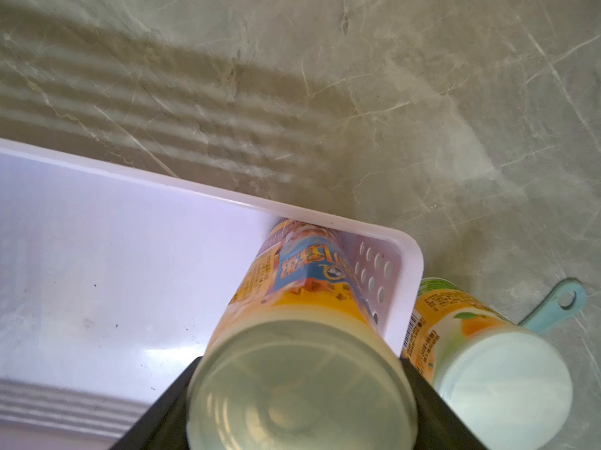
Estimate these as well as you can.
The distance between the lens and the surface at (450, 148) is 20.8 cm.
From the look of it, the surface at (43, 243) is 20.1 cm from the camera.
Of the surface at (277, 294) and the surface at (487, 16), the lower depth value goes to the surface at (277, 294).
